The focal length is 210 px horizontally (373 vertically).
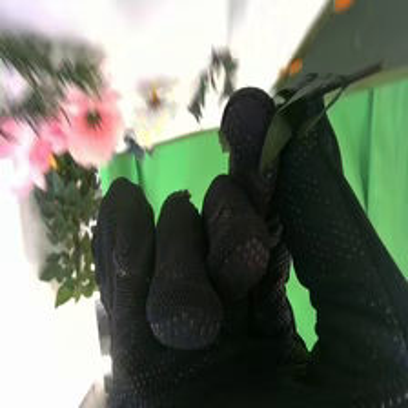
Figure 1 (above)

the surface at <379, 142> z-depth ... 1.11 m
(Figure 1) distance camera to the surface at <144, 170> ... 1.35 m
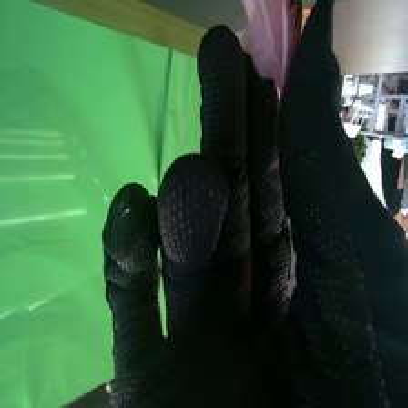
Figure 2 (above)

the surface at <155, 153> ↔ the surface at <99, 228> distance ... 0.36 m
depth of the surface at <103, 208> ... 1.02 m
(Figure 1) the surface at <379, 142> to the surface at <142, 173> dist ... 1.39 m
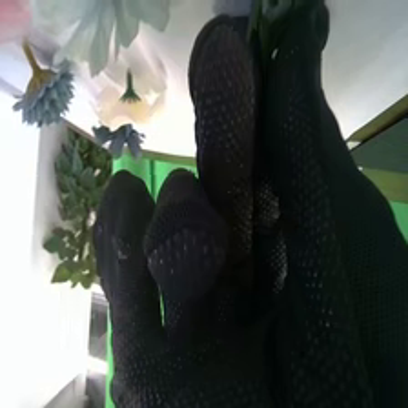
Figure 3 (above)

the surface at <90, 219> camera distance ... 2.75 m
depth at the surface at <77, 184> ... 2.59 m
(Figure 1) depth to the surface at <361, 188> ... 1.13 m
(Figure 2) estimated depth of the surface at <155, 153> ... 1.13 m
